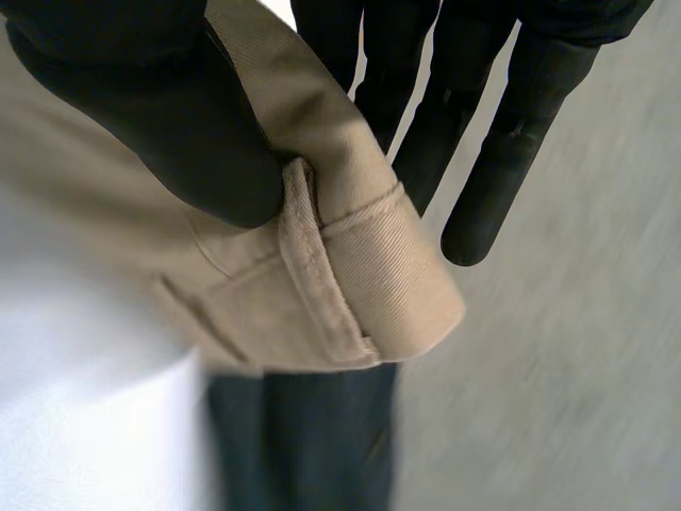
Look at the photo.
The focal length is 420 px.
Give the 3D distance separating the spot at pixel (169, 492) and the spot at pixel (110, 318). Give it in cm. Use a full sentence.
As the crow flies, the spot at pixel (169, 492) to the spot at pixel (110, 318) is 11.2 cm.
Distance between the spot at pixel (92, 313) and the spot at pixel (184, 482) please
Give it in cm. Use a full sentence.
The spot at pixel (92, 313) and the spot at pixel (184, 482) are 12.5 cm apart.
Could you work out the distance between the spot at pixel (137, 356) and the spot at pixel (637, 195)? Give it in cm. Use a full sentence.
In the real scene, the spot at pixel (137, 356) and the spot at pixel (637, 195) are separated by 56.7 cm, point to point.
i need the depth for the spot at pixel (184, 482)
Give it in cm. Use a full sentence.
The camera sees the spot at pixel (184, 482) at a depth of 26.1 cm.
So how far away from us is the spot at pixel (169, 492) in this picture? Give it in cm. Use a full sentence.
In camera coordinates, the spot at pixel (169, 492) has a depth of 24.8 cm.
Need to know if the spot at pixel (637, 195) is further from the camera than the spot at pixel (110, 318).
Yes.
How far away does the spot at pixel (137, 356) sit from the point where this was shot? Give it in cm. Use a full sentence.
The distance from the camera to the spot at pixel (137, 356) comes out to 24.0 cm.
In terms of distance to the camera, which is greater: the spot at pixel (453, 468) or the spot at pixel (92, 313)? Use a full sentence.
In terms of distance to the camera, between the spot at pixel (453, 468) and the spot at pixel (92, 313) the larger belongs to the spot at pixel (453, 468).
